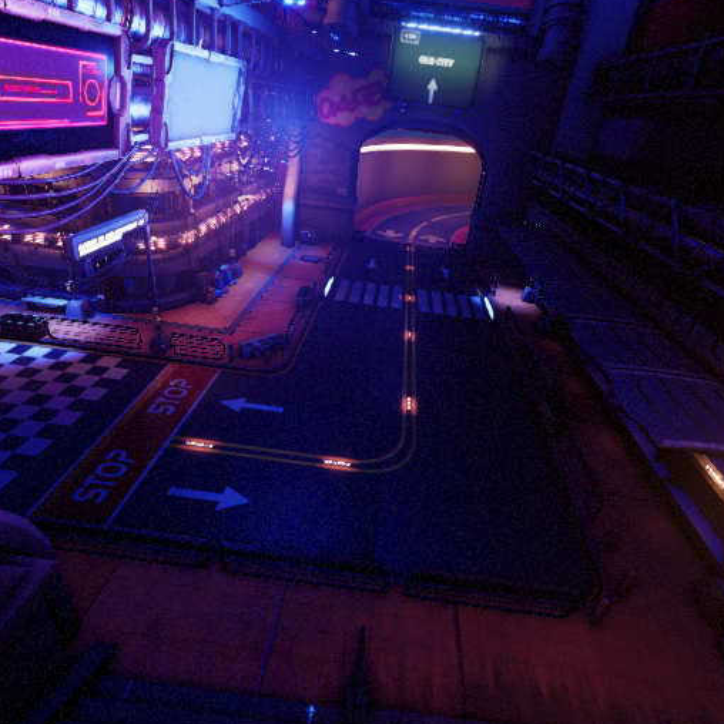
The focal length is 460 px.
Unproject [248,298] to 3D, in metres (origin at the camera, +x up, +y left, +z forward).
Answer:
(4.39, 7.74, 31.58)

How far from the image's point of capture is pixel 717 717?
1146 centimetres

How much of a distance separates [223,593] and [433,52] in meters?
41.2

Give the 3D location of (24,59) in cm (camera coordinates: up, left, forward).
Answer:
(585, 649, 893)

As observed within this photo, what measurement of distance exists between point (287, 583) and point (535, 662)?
283 inches

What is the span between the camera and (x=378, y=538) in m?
15.6

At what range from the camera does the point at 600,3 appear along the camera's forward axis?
33.9 metres

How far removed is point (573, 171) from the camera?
30.9 metres

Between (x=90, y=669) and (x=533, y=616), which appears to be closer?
(x=90, y=669)

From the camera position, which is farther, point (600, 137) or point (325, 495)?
point (600, 137)

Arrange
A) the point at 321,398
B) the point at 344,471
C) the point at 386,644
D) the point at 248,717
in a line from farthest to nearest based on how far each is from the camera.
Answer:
the point at 321,398
the point at 344,471
the point at 386,644
the point at 248,717

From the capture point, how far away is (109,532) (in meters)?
13.4

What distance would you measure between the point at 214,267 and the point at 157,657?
89.8 ft

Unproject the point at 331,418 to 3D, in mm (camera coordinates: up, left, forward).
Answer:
(-2575, 1372, 21087)

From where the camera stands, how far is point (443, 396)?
23.6 meters

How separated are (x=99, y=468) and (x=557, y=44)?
39845 millimetres

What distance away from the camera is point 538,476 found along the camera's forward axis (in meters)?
18.9

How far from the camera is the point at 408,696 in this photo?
446 inches

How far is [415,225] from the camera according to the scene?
57.3 metres

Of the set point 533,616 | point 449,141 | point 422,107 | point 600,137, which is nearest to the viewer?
point 533,616

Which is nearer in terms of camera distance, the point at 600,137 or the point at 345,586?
the point at 345,586

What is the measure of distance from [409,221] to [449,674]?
54.3 meters

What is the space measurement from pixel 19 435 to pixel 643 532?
24045 millimetres
